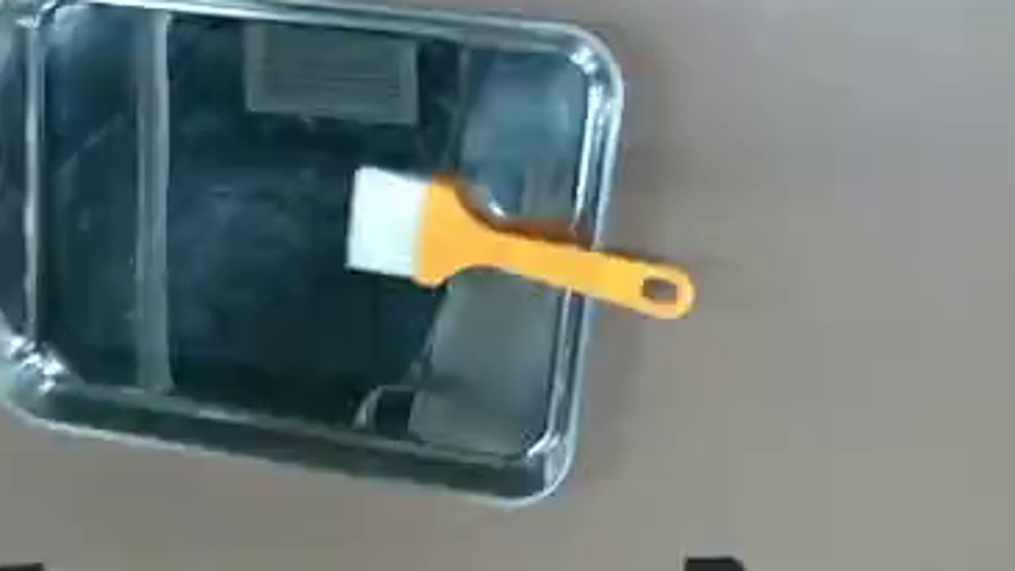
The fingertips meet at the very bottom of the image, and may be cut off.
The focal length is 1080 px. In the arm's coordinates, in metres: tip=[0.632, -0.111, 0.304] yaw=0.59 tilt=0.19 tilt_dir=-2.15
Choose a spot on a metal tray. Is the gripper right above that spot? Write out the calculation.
Metal tray: at (184, 131)
Where the gripper would land: (545, 186)
Error right in the picture ≈ -0.156 m
Error up in the picture ≈ 0.020 m
Picture right, in the arm's axes = (cos(yaw), sin(yaw)) = (cos(0.59), sin(0.59)) = (0.831, 0.556)
Picture up, in the arm's axes = (-sin(yaw), cos(yaw)) = (-0.556, 0.831)
Move = error right × picture right + error up × picture up = -0.156 × (0.831, 0.556) + 0.020 × (-0.556, 0.831) = (-0.141, -0.070) m
New position = tip + move = (0.632, -0.111) + (-0.141, -0.070) = (0.491, -0.181) m
Distance to move = √((-0.141)² + (-0.070)²) = 0.157 m
Lined up (within 0.02 m)? 0.157 ≥ 0.02, so no
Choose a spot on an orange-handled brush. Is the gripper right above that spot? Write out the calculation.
Orange-handled brush: at (411, 228)
Where the gripper would land: (545, 186)
Error right in the picture ≈ -0.057 m
Error up in the picture ≈ -0.020 m
Picture right, in the arm's axes = (cos(yaw), sin(yaw)) = (cos(0.59), sin(0.59)) = (0.831, 0.556)
Picture up, in the arm's axes = (-sin(yaw), cos(yaw)) = (-0.556, 0.831)
Move = error right × picture right + error up × picture up = -0.057 × (0.831, 0.556) + (-0.020) × (-0.556, 0.831) = (-0.036, -0.048) m
New position = tip + move = (0.632, -0.111) + (-0.036, -0.048) = (0.596, -0.159) m
Distance to move = √((-0.036)² + (-0.048)²) = 0.060 m
Lined up (within 0.02 m)? 0.060 ≥ 0.02, so no
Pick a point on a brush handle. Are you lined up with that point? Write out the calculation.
Brush handle: at (658, 289)
Where the gripper would land: (545, 186)
Error right in the picture ≈ 0.047 m
Error up in the picture ≈ -0.043 m
Picture right, in the arm's axes = (cos(yaw), sin(yaw)) = (cos(0.59), sin(0.59)) = (0.831, 0.556)
Picture up, in the arm's axes = (-sin(yaw), cos(yaw)) = (-0.556, 0.831)
Move = error right × picture right + error up × picture up = 0.047 × (0.831, 0.556) + (-0.043) × (-0.556, 0.831) = (0.063, -0.010) m
New position = tip + move = (0.632, -0.111) + (0.063, -0.010) = (0.695, -0.121) m
Distance to move = √(0.063² + (-0.010)²) = 0.064 m
Lined up (within 0.02 m)? 0.064 ≥ 0.02, so no
